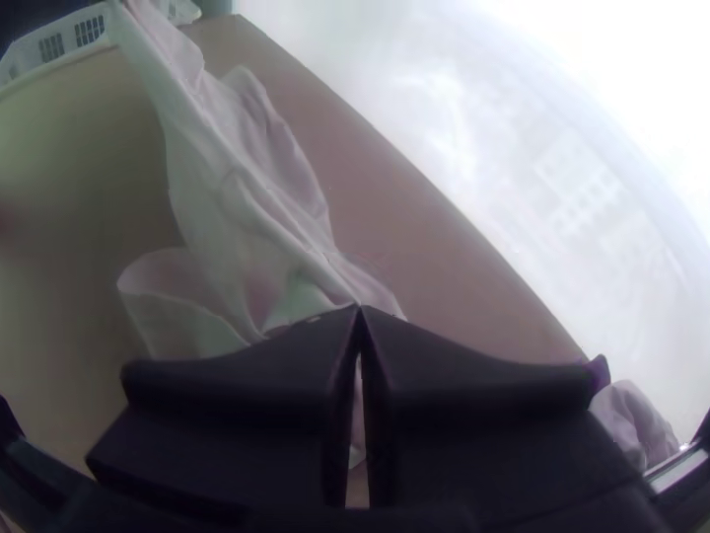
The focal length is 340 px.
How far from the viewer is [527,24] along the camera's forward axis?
0.408m

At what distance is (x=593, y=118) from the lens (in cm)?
42.5

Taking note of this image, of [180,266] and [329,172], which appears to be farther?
[329,172]

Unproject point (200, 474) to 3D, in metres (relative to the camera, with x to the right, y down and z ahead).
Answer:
(-0.018, 0.026, 0.032)

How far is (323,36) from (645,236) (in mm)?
850

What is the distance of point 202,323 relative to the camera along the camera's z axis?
0.287 m

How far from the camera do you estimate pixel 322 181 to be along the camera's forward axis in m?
0.425

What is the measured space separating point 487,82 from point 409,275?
0.410 m

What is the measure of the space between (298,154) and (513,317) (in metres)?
0.356

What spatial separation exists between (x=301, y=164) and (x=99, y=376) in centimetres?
35.0

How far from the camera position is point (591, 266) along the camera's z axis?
0.539m

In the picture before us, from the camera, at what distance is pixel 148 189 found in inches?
13.86

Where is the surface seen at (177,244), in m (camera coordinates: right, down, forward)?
(-0.187, -0.019, 0.321)

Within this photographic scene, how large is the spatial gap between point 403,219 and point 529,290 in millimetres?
208

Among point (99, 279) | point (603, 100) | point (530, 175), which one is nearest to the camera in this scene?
point (99, 279)

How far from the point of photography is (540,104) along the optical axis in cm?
47.8

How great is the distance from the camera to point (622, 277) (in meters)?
0.494

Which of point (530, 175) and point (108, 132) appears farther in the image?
point (530, 175)

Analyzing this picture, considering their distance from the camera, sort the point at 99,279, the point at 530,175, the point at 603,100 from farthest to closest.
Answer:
the point at 530,175 > the point at 603,100 > the point at 99,279

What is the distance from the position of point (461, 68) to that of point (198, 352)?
628 millimetres

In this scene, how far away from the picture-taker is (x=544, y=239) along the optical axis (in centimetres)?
59.1

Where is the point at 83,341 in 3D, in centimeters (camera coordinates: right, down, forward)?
(-27.6, 8.6, 25.7)

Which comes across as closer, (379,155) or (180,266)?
(180,266)
